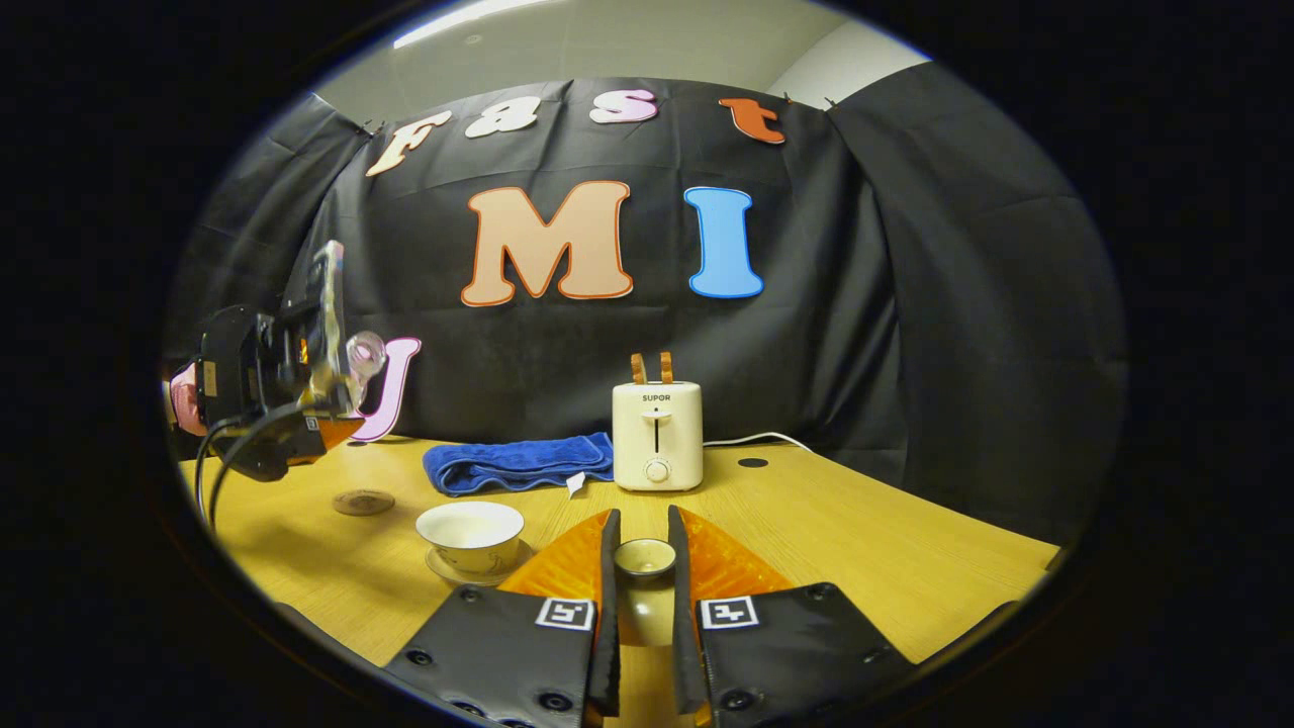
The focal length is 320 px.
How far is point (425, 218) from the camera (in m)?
0.692
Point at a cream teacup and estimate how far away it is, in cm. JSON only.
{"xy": [469, 529], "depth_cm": 23.7}
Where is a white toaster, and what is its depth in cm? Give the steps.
Location: (653, 407)
Opposite edges: (612, 436), (702, 436)
Apparent span = 702 - 612 = 90 px
True span: about 14.2 cm
Depth = focal length * true span / apparent span = 320 * 14.2 / 90 = 50.5 cm
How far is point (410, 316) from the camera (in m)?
0.731
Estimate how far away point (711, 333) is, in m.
0.782
